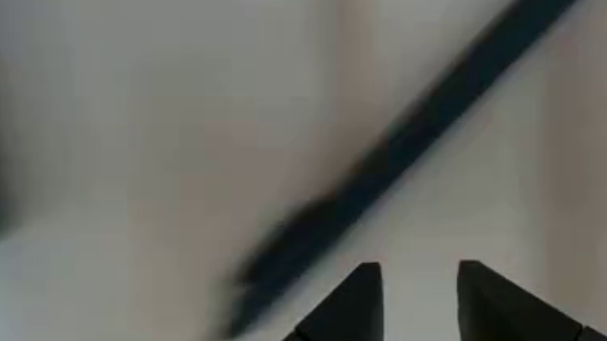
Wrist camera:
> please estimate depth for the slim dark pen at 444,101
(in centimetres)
12.6
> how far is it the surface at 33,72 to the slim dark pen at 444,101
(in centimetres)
10.1
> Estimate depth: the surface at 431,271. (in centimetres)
13.7
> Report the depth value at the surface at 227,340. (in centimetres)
15.0
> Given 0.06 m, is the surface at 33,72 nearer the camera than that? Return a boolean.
false
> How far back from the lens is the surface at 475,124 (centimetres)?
12.7
